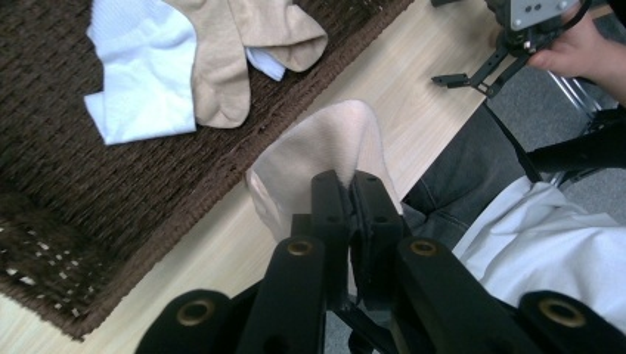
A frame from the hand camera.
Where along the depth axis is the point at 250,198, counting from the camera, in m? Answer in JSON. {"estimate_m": 0.347}
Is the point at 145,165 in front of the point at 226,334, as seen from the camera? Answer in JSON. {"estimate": false}
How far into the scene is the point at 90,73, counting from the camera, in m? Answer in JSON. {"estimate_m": 0.298}
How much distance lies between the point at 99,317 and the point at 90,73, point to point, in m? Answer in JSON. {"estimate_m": 0.220}
